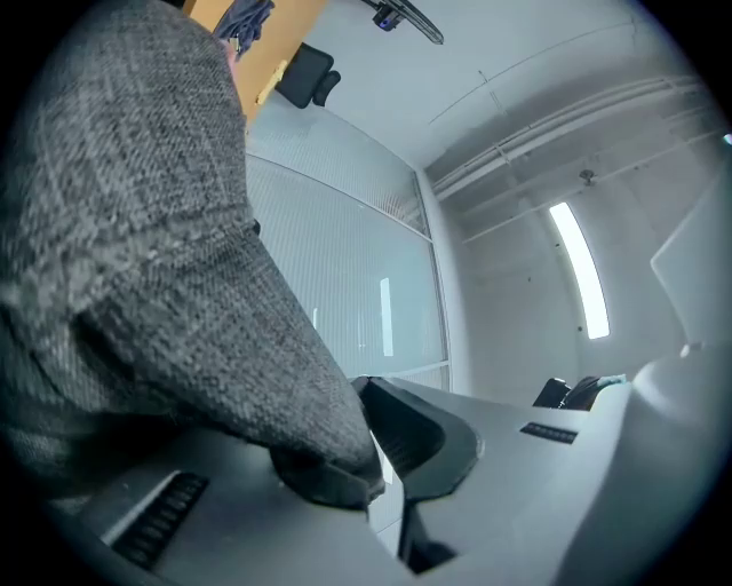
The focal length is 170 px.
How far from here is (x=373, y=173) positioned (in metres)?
1.257

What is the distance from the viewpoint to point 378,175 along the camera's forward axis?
129.0cm

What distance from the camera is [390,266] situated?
1114 millimetres

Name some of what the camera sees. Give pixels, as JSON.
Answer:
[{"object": "bag", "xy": [150, 228]}]

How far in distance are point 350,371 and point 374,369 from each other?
0.146 meters

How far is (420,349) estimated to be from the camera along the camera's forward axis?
111.8cm

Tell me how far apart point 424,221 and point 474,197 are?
1251 millimetres

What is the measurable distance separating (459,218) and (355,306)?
7.627ft

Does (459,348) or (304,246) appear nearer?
(304,246)

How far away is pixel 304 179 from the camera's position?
0.841 metres

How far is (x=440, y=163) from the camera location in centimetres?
187.9

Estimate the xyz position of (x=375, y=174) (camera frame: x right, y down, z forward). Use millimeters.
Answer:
(73, -982, 1276)

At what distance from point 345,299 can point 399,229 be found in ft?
2.483

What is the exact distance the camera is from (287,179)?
77.5 centimetres

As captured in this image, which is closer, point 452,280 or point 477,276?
point 452,280

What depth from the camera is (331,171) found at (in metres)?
0.974

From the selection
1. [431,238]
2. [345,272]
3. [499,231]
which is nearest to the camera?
[345,272]

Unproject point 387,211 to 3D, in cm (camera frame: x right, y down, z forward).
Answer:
(15.4, -61.6, 123.5)
